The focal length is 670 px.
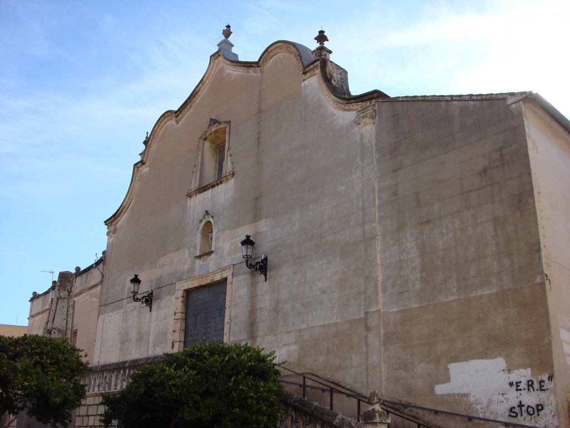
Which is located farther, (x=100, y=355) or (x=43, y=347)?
(x=100, y=355)

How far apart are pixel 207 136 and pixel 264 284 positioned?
6.06 m

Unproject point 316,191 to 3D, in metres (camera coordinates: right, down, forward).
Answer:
(0.75, -0.53, 16.11)

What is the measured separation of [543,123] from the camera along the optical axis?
13.1 metres

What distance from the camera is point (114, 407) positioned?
12.7 metres

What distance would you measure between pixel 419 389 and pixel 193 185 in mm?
10345

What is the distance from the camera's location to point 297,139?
17.2 metres

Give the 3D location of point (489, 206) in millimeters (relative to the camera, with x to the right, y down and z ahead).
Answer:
(3756, -138, 12359)

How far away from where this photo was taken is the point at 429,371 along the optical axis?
12.3 metres

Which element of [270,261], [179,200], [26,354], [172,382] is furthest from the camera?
[179,200]

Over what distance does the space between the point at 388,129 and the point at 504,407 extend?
6389mm

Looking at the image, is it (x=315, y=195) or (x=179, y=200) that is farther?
(x=179, y=200)

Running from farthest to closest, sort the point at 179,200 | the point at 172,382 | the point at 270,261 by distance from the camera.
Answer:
the point at 179,200 → the point at 270,261 → the point at 172,382

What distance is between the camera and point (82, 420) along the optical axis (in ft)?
54.5

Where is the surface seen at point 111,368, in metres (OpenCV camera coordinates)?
(-4.13, 3.66, 15.95)

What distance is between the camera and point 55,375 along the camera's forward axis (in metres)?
13.7

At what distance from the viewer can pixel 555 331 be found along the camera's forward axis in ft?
35.9

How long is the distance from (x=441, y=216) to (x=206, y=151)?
9577mm

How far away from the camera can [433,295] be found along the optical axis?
1270 centimetres

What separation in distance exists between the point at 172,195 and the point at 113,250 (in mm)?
3396

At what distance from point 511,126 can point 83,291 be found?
54.3 feet

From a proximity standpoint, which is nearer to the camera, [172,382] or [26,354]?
[172,382]

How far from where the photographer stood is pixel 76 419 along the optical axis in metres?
16.9
